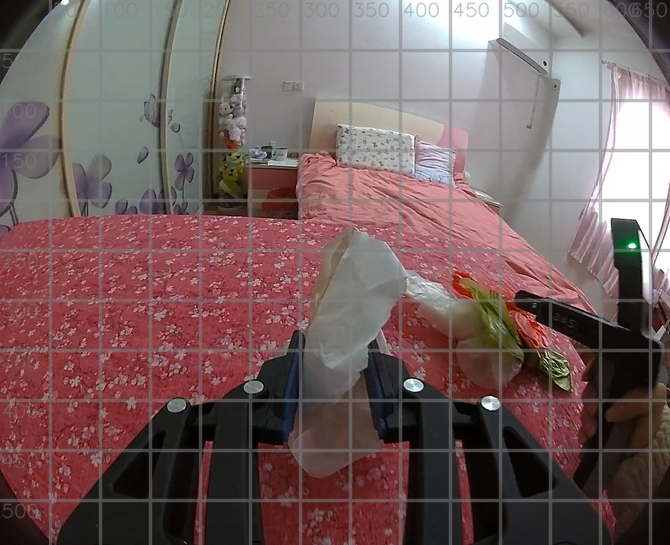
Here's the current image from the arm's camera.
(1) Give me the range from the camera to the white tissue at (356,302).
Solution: 0.3 ft
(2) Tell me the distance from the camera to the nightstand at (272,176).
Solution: 6.2 ft
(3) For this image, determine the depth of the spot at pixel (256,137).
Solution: 6.6 ft
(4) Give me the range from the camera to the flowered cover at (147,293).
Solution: 0.7 ft
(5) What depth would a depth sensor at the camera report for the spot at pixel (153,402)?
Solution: 0.4 ft
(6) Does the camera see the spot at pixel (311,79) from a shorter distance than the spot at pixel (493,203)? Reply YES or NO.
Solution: YES
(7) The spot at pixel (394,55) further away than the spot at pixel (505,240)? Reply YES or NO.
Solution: YES
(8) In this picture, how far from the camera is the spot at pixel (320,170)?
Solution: 5.5 ft
